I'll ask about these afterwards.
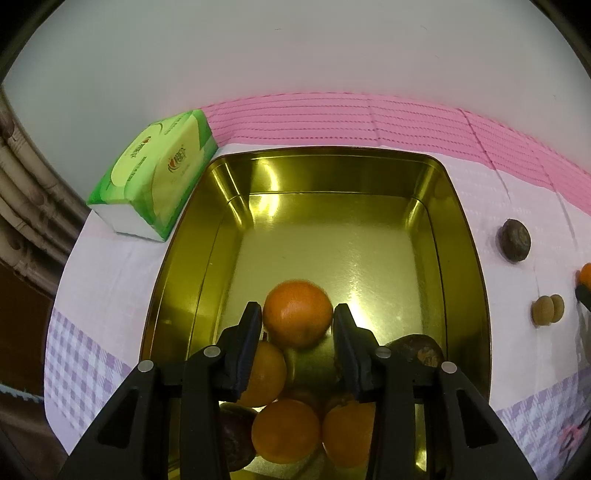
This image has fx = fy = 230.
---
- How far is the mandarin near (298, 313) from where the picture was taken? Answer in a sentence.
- Looking through the camera, the mandarin near (298, 313) is about 10 centimeters away.
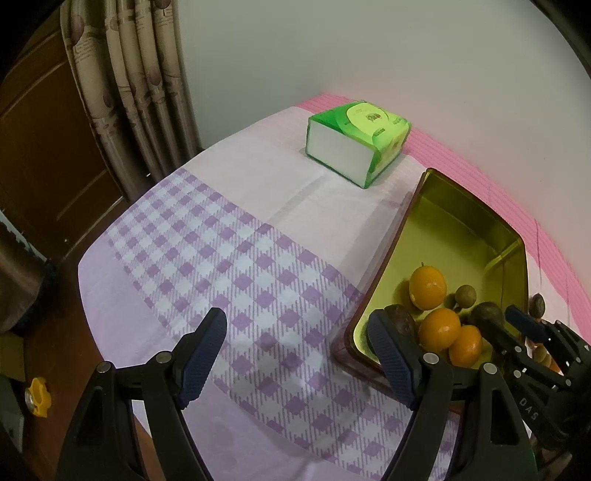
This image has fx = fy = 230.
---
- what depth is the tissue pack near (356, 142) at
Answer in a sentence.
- In this image, the depth of the tissue pack near (356, 142) is roughly 23 centimeters.
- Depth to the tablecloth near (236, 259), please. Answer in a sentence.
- Measured from the camera, the tablecloth near (236, 259) is 20 centimeters away.
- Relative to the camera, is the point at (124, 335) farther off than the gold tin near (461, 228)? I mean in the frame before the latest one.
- yes
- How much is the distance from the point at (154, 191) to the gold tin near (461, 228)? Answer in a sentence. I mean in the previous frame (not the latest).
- The segment joining the point at (154, 191) and the gold tin near (461, 228) has a length of 23 centimeters.
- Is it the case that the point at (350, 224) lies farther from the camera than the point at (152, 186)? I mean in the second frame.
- no
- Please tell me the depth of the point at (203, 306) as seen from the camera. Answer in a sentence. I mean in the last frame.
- The depth of the point at (203, 306) is 18 centimeters.
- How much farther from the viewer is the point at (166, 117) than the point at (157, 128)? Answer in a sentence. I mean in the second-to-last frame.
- Along the viewing axis, the point at (166, 117) lies beyond the point at (157, 128) by 16 centimeters.
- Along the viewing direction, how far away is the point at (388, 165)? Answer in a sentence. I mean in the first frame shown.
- The point at (388, 165) appears at a camera distance of 15 centimeters.
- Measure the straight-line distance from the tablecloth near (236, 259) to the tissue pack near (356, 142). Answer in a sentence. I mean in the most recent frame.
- Going straight from the tablecloth near (236, 259) to the tissue pack near (356, 142) covers 18 centimeters.
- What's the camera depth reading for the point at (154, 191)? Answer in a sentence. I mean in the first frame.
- The range from the camera to the point at (154, 191) is 16 centimeters.
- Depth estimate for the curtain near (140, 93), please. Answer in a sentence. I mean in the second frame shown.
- From the lens, the curtain near (140, 93) is about 55 centimeters away.
